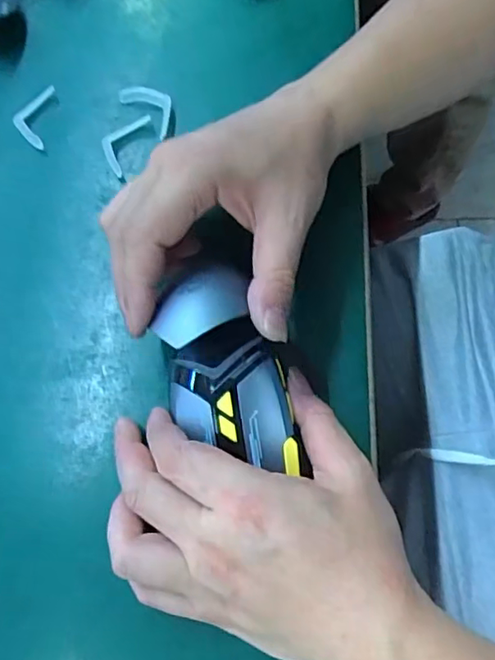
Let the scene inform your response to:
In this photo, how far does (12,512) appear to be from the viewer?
309 mm

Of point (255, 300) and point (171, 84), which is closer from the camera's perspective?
point (255, 300)

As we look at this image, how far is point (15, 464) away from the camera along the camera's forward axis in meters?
0.317

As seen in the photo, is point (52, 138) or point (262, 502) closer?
point (262, 502)

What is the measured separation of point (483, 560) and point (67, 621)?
0.937 ft

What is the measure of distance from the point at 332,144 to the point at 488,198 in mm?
902

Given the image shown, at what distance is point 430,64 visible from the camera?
32.5 cm

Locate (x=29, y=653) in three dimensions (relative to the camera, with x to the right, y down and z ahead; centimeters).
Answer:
(-11.1, 16.4, 28.7)

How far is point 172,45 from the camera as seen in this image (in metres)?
0.409

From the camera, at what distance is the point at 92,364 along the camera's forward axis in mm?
331

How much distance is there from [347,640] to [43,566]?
0.163 meters

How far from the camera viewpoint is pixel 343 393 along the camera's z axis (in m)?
0.308

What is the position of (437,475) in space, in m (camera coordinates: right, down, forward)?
(0.142, 0.110, 0.422)

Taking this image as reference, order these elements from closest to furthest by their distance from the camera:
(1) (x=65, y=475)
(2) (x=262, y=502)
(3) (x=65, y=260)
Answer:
1. (2) (x=262, y=502)
2. (1) (x=65, y=475)
3. (3) (x=65, y=260)

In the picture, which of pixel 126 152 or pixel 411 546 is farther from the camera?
pixel 411 546

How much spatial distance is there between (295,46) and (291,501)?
1.104 ft

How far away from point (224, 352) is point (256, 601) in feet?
0.386

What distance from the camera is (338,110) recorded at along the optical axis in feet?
1.015

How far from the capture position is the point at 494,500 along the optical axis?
406 millimetres

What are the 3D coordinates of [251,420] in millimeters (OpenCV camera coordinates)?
(2, 45, 281)

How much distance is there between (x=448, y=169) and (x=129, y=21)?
640 millimetres

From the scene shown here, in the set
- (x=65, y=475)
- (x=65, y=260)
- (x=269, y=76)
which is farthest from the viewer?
(x=269, y=76)

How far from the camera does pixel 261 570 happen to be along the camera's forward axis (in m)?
0.240
